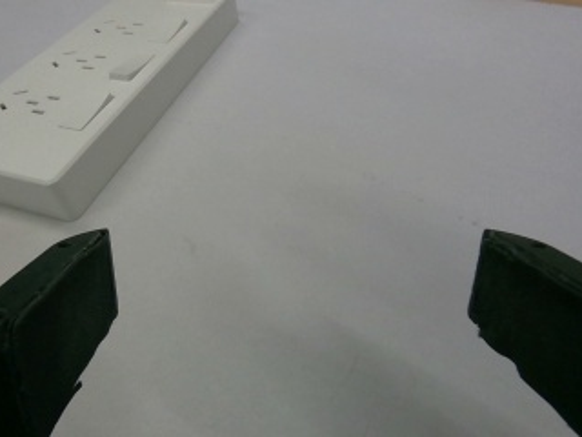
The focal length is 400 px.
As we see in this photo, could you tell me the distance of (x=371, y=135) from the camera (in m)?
0.211

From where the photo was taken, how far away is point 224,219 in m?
0.174

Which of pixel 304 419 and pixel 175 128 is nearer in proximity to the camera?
pixel 304 419

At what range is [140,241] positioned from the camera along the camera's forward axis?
16.6 cm

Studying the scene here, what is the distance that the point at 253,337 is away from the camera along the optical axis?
13.8cm

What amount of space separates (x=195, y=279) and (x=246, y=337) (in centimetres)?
3.2

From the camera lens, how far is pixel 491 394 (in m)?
0.127

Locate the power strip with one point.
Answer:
(84, 95)

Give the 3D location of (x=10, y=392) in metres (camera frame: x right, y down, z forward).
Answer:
(-0.041, 0.026, 0.054)

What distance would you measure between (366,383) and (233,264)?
6.5 cm

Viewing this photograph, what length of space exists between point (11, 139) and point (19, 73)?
67 mm

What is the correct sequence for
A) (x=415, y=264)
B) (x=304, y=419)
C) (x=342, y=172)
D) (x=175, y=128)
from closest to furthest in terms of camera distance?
1. (x=304, y=419)
2. (x=415, y=264)
3. (x=342, y=172)
4. (x=175, y=128)

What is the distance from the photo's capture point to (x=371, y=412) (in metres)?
0.123

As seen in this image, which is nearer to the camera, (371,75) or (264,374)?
(264,374)

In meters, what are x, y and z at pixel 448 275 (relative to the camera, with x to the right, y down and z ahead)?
(0.059, 0.022, 0.155)

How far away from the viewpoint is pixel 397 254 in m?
0.162

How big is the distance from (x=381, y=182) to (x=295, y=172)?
0.132 feet

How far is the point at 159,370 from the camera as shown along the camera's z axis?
0.426 ft
